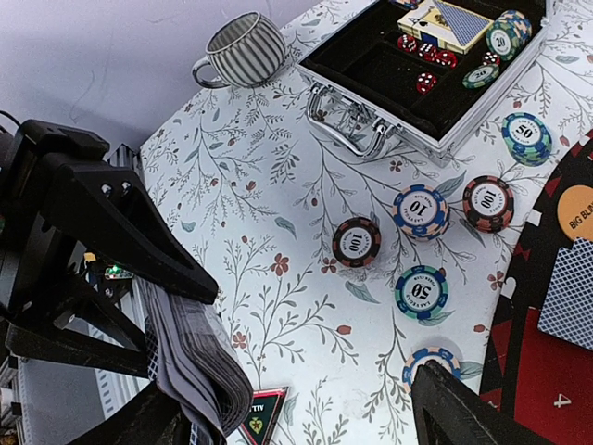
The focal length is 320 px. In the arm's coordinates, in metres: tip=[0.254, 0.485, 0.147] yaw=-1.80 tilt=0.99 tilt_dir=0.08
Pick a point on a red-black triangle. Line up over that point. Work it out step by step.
Red-black triangle: pixel (256, 428)
Spot straight below the gripper: (384, 372)
Error right in the image ≈ -0.106 m
Error up in the image ≈ -0.044 m
Image right, in the arm's axes = (cos(yaw), sin(yaw)) = (cos(-1.80), sin(-1.80)) = (-0.227, -0.974)
Image up, in the arm's axes = (-sin(yaw), cos(yaw)) = (0.974, -0.227)
Move = error right · image right + error up · image up = -0.106 · (-0.227, -0.974) + (-0.044) · (0.974, -0.227) = (-0.019, 0.113) m
Target = tip + move = (0.254, 0.485) + (-0.019, 0.113) = (0.235, 0.598) m
Distance to move = √((-0.019)² + 0.113²) = 0.115 m
Lined up to begin with (within 0.02 m)? 0.115 ≥ 0.02, so no
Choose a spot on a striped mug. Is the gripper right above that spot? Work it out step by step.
Striped mug: pixel (246, 51)
Spot straight below the gripper: (384, 372)
Error right in the image ≈ -0.095 m
Error up in the image ≈ 0.344 m
Image right, in the arm's axes = (cos(yaw), sin(yaw)) = (cos(-1.80), sin(-1.80)) = (-0.227, -0.974)
Image up, in the arm's axes = (-sin(yaw), cos(yaw)) = (0.974, -0.227)
Move = error right · image right + error up · image up = -0.095 · (-0.227, -0.974) + 0.344 · (0.974, -0.227) = (0.357, 0.014) m
Target = tip + move = (0.254, 0.485) + (0.357, 0.014) = (0.611, 0.499) m
Distance to move = √(0.357² + 0.014²) = 0.357 m
Lined up (within 0.02 m)? 0.357 ≥ 0.02, so no
